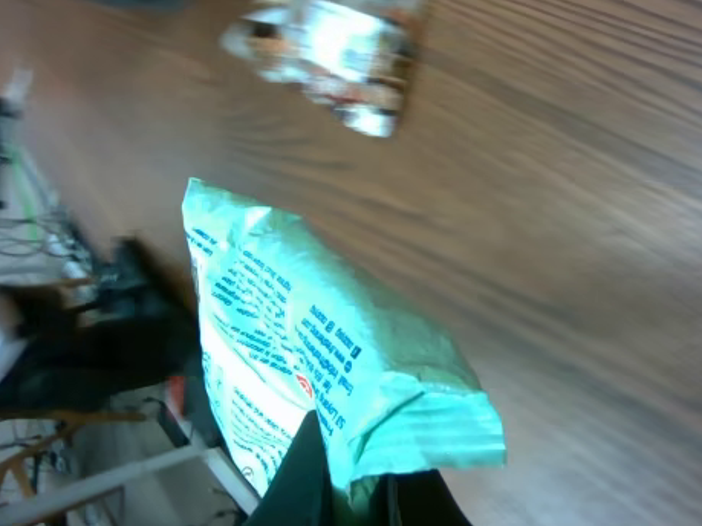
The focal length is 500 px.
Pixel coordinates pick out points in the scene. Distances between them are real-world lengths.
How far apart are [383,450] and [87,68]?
0.701m

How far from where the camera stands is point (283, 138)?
15.72 inches

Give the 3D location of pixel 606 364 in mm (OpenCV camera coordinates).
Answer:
(131, 52, 247)

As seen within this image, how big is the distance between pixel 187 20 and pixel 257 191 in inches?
7.96

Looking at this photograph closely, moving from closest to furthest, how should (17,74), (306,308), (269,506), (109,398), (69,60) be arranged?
(269,506) → (306,308) → (109,398) → (69,60) → (17,74)

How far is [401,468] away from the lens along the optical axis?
70mm

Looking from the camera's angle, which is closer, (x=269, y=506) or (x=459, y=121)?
(x=269, y=506)

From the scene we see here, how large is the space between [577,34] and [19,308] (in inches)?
15.34

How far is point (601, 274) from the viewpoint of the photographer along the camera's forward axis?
247 mm

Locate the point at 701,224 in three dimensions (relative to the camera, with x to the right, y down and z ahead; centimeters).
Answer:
(16.2, -1.8, 21.9)

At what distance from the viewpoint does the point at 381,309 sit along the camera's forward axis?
0.089m

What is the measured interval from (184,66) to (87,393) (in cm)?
31.1

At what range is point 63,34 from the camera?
2.209 ft

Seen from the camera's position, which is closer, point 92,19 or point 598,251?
point 598,251

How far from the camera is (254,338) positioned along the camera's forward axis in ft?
0.386

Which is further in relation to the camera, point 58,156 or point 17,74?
point 17,74

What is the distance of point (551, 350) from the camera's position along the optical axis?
0.265 meters

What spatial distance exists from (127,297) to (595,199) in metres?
0.438

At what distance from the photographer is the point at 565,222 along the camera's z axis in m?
0.259

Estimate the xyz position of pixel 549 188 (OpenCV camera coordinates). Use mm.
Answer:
(108, -40, 264)

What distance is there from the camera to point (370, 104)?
31.2cm

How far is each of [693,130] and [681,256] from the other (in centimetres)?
5.8

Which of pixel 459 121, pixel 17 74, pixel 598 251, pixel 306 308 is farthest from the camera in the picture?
pixel 17 74
